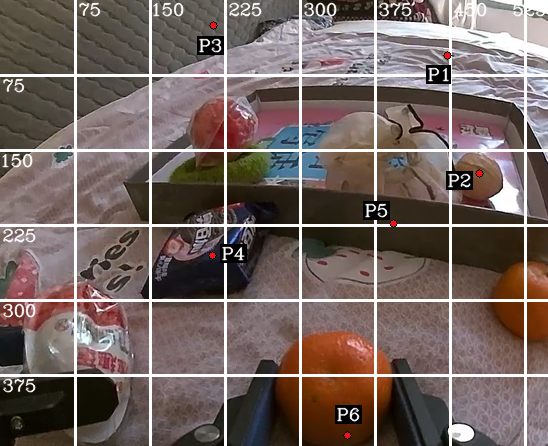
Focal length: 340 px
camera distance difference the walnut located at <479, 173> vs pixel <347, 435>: 9 cm
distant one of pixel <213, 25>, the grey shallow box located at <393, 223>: pixel <213, 25>
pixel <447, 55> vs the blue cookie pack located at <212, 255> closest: the blue cookie pack located at <212, 255>
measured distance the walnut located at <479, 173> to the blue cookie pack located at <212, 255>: 16 cm
